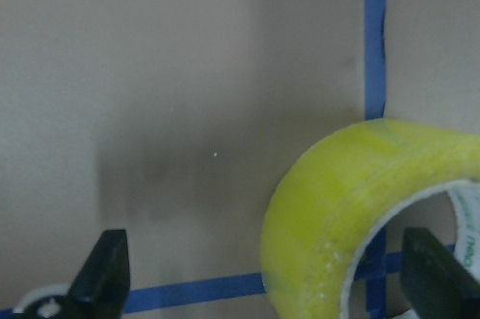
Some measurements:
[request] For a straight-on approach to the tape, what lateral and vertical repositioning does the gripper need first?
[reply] Right: 3.7 centimeters; up: 2.7 centimeters
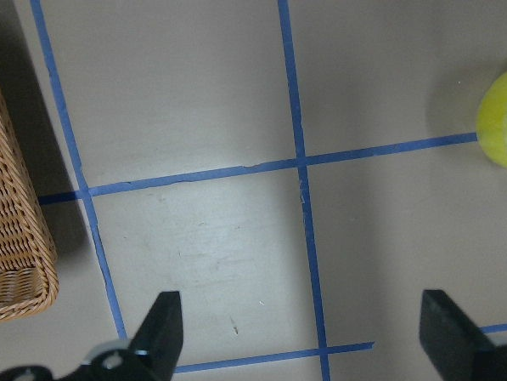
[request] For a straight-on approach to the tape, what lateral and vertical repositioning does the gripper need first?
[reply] Right: 20.3 centimeters; up: 8.9 centimeters
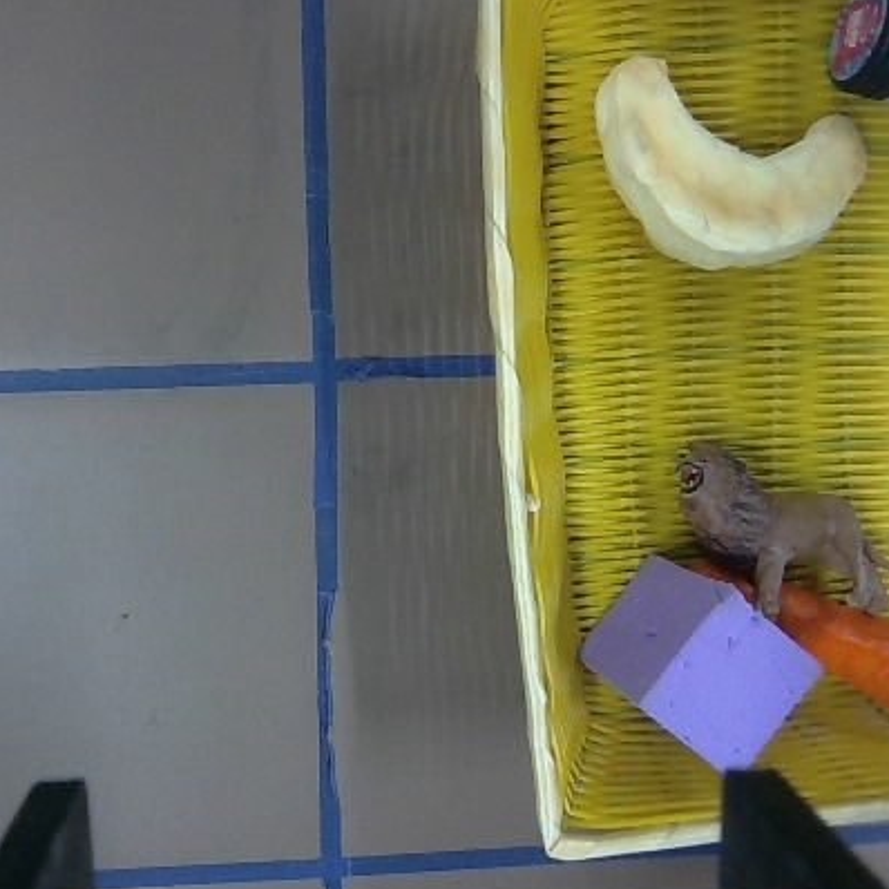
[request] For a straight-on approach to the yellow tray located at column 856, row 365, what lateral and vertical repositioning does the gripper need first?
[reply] Right: 22.4 centimeters; up: 5.3 centimeters
